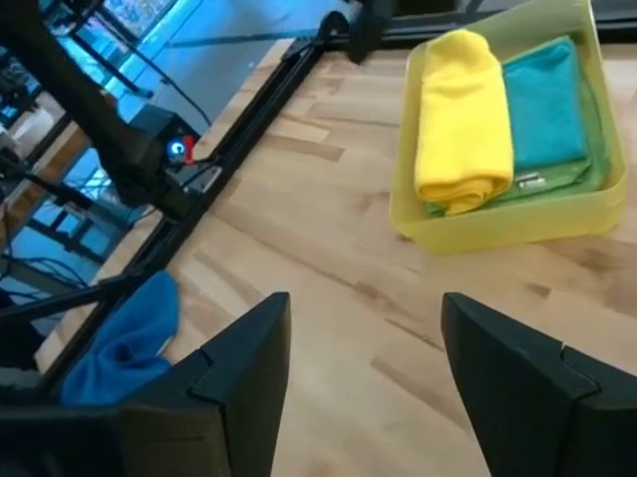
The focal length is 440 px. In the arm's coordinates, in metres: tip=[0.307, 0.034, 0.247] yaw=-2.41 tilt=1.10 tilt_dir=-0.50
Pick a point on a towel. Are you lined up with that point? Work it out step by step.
Towel: at (463, 159)
Spot straight below the gripper: (569, 461)
Offset right in the picture ≈ -0.006 m
Offset up in the picture ≈ 0.237 m
Picture right, in the arm's axes = (cos(yaw), sin(yaw)) = (cos(-2.41), sin(-2.41)) = (-0.744, -0.668)
Picture up, in the arm's axes = (-sin(yaw), cos(yaw)) = (0.668, -0.744)
Move = offset right × picture right + offset up × picture up = -0.006 × (-0.744, -0.668) + 0.237 × (0.668, -0.744) = (0.163, -0.172) m
Goal = tip + move = (0.307, 0.034) + (0.163, -0.172) = (0.470, -0.138) m
Distance to move = √(0.163² + (-0.172)²) = 0.237 m
Lined up (within 0.02 m)? 0.237 ≥ 0.02, so no
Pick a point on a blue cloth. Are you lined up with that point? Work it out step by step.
Blue cloth: at (543, 73)
Spot straight below the gripper: (569, 461)
Offset right in the picture ≈ 0.083 m, ignoring height (the point only appears left of the landing spot because of the viewpoint)
Offset up in the picture ≈ 0.339 m
Picture right, in the arm's axes = (cos(yaw), sin(yaw)) = (cos(-2.41), sin(-2.41)) = (-0.744, -0.668)
Picture up, in the arm's axes = (-sin(yaw), cos(yaw)) = (0.668, -0.744)
Move = offset right × picture right + offset up × picture up = 0.083 × (-0.744, -0.668) + 0.339 × (0.668, -0.744) = (0.165, -0.308) m
Goal = tip + move = (0.307, 0.034) + (0.165, -0.308) = (0.472, -0.274) m
Distance to move = √(0.165² + (-0.308)²) = 0.349 m
Lined up (within 0.02 m)? 0.349 ≥ 0.02, so no
